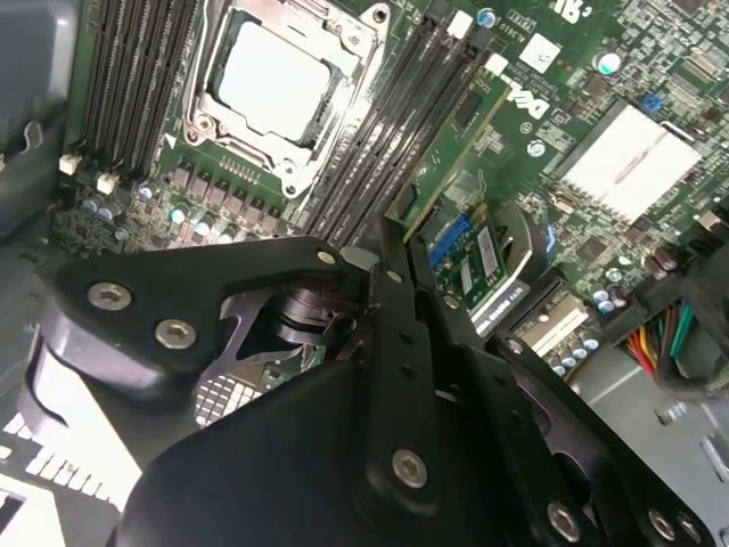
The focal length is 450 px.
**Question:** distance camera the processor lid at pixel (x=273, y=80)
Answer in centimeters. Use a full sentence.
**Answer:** The z-distance from the camera to the processor lid at pixel (x=273, y=80) is 20.3 centimeters.

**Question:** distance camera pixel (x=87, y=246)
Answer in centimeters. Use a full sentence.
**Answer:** The z-distance from the camera to pixel (x=87, y=246) is 27.9 centimeters.

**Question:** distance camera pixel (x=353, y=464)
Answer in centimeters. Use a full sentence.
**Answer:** The z-distance from the camera to pixel (x=353, y=464) is 6.7 centimeters.

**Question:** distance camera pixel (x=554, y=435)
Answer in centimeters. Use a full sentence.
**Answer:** The z-distance from the camera to pixel (x=554, y=435) is 10.3 centimeters.

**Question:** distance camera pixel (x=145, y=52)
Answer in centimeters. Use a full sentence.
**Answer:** The z-distance from the camera to pixel (x=145, y=52) is 20.5 centimeters.

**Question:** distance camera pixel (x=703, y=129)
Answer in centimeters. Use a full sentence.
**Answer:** The z-distance from the camera to pixel (x=703, y=129) is 20.0 centimeters.

